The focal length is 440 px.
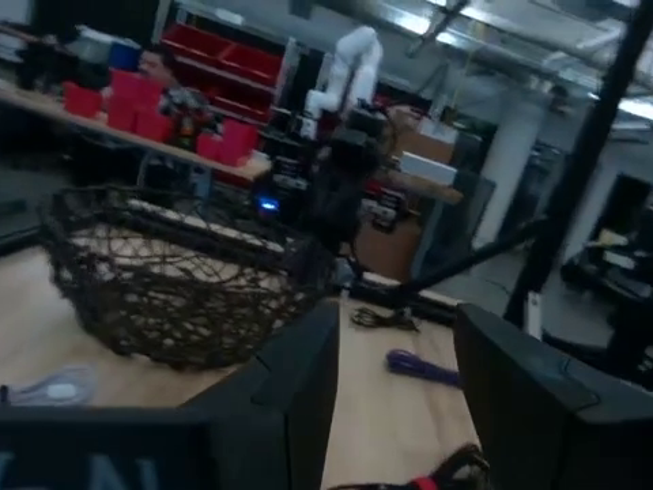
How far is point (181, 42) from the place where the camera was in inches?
140.53

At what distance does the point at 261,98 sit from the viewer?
3.622 metres

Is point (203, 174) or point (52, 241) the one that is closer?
point (52, 241)

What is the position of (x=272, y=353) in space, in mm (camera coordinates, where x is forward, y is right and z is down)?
(77, -9, 19)

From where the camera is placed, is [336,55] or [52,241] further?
[336,55]

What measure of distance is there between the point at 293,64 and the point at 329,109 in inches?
64.75

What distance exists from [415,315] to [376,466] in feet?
1.288

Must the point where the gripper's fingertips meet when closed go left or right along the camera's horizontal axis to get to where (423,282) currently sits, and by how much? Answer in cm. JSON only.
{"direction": "right", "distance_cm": 15.4}

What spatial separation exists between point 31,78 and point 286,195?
2.505 meters

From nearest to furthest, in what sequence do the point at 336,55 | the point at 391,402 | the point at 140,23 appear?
the point at 391,402
the point at 336,55
the point at 140,23

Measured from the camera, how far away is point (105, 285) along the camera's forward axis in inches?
14.48

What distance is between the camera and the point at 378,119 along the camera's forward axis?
618 millimetres

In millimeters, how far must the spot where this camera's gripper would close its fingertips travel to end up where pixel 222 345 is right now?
333

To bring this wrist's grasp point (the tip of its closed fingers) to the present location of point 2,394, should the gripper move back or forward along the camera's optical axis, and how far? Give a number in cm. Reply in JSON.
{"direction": "forward", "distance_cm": 21.9}

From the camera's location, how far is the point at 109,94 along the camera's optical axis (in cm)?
211.1

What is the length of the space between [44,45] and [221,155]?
7.711ft

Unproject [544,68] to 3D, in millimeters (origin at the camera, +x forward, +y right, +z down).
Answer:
(4293, 2217, -1790)

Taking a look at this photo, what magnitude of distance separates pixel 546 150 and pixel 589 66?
88.1 centimetres

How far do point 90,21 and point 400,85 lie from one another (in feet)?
9.254

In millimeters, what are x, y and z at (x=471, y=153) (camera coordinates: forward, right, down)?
(4535, 1529, -967)

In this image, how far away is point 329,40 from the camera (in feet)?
14.293

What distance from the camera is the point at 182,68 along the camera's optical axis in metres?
3.584

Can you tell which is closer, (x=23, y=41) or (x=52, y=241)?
(x=52, y=241)

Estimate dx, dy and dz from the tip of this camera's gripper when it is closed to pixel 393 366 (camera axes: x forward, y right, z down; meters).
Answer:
(0.441, 0.066, 0.133)

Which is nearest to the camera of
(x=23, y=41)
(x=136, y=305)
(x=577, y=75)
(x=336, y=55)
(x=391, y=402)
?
(x=136, y=305)

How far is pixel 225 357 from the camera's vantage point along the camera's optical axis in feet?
1.406

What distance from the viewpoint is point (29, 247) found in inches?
22.87
